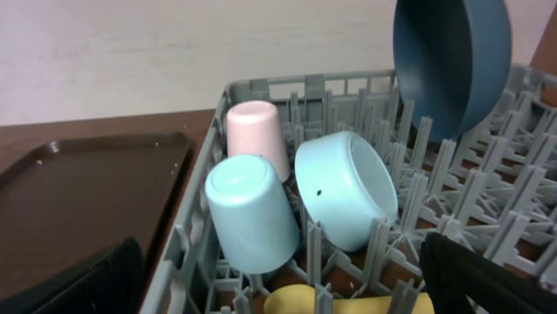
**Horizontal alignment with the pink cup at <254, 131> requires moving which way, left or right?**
Confirmed: left.

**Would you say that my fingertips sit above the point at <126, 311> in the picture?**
Yes.

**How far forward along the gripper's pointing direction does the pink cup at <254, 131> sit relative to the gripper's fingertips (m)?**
That'd be 0.204 metres.

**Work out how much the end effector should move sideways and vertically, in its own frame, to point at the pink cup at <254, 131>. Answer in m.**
Move 0.023 metres left and 0.027 metres down.

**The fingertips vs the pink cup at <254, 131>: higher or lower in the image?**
In the image, the fingertips appear lower than the pink cup at <254, 131>.

